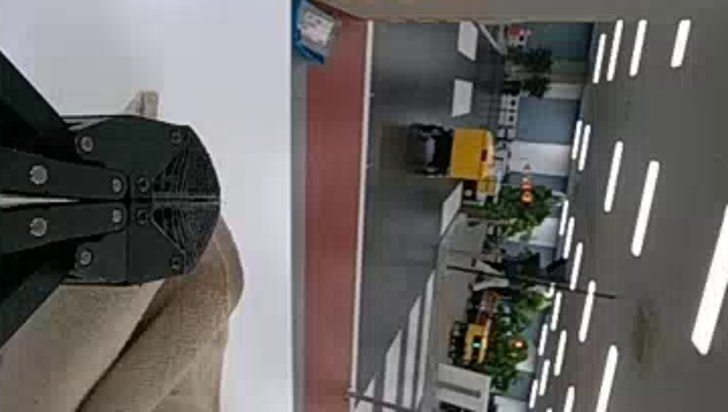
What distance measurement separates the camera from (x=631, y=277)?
5806mm

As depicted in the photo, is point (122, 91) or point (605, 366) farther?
point (605, 366)

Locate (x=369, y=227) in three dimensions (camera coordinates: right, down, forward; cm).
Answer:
(4.3, 16.8, 349.0)

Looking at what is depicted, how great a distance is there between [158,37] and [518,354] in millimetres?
10955

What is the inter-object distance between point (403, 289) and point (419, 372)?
7.022 ft

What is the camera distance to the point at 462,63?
22.267 feet

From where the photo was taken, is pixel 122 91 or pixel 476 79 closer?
pixel 122 91

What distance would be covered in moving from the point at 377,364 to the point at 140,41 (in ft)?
14.236

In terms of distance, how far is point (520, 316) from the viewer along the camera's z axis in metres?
12.707

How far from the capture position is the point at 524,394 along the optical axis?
43.838 feet

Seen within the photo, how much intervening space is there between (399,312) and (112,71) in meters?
4.810

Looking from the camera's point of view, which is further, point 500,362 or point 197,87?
point 500,362

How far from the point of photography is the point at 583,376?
7.714 m

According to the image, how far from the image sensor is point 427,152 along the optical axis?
16.166 feet

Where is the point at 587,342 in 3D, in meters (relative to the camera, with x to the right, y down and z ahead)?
(3.997, 2.440, 7.780)

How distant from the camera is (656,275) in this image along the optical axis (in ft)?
16.053

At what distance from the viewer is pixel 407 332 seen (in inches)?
212.38

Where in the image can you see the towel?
(168, 344)
